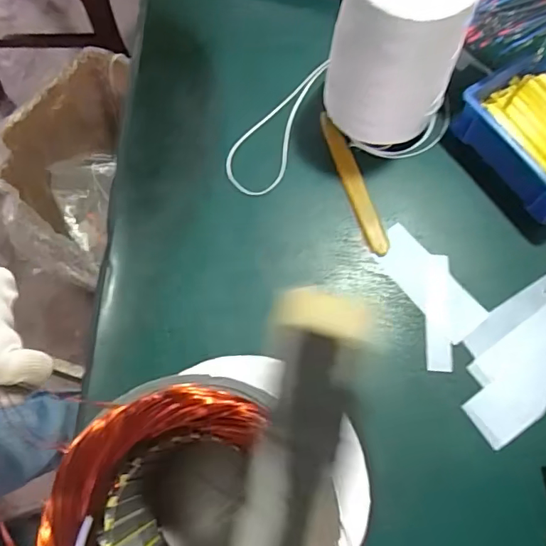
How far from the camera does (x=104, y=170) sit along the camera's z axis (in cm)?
100.8

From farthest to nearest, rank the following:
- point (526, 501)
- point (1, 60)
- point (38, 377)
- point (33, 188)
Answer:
point (1, 60) → point (33, 188) → point (526, 501) → point (38, 377)

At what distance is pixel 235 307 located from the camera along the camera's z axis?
1.542 feet

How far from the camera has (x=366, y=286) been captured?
0.48 metres

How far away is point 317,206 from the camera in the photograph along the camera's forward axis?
1.635ft

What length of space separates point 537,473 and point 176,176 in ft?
1.39

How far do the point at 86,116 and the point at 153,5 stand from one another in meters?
0.48

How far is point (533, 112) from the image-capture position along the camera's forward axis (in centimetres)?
47.2

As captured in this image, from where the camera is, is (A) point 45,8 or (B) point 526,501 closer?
(B) point 526,501

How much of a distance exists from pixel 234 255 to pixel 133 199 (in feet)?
0.40

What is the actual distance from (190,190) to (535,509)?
419mm

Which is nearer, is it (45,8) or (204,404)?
(204,404)

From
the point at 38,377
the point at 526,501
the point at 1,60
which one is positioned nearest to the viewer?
the point at 38,377

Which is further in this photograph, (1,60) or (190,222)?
(1,60)

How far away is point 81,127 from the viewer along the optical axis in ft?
3.31

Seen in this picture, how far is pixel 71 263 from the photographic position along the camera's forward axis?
82.6 cm

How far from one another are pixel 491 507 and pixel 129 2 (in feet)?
4.98

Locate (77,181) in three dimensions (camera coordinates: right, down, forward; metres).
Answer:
(-0.396, -0.185, 1.009)

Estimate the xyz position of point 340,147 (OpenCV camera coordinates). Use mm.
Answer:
(70, -130, 518)

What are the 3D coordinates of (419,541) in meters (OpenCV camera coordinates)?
(0.118, 0.217, 0.404)

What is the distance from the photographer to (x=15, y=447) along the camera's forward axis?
0.61 m

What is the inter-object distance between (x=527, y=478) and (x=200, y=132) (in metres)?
0.44

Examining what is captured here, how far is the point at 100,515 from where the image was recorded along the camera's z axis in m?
0.27
